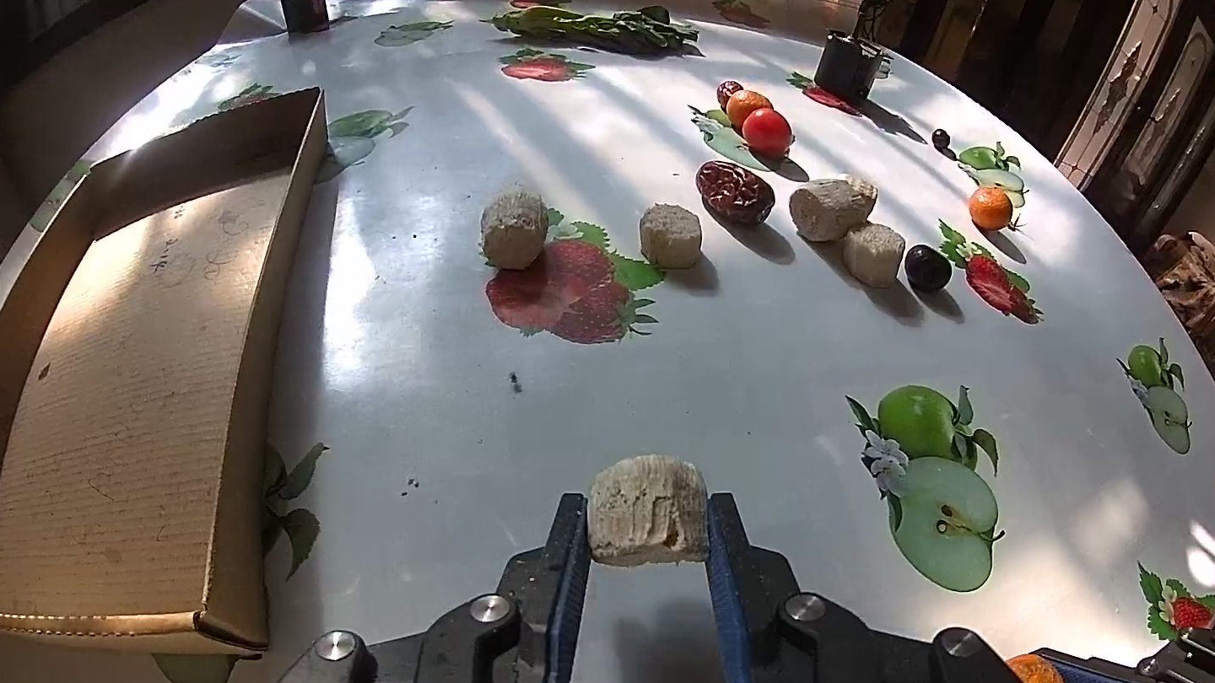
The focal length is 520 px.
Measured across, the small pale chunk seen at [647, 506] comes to 0.026m.
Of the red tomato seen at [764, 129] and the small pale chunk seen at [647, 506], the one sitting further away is the red tomato.
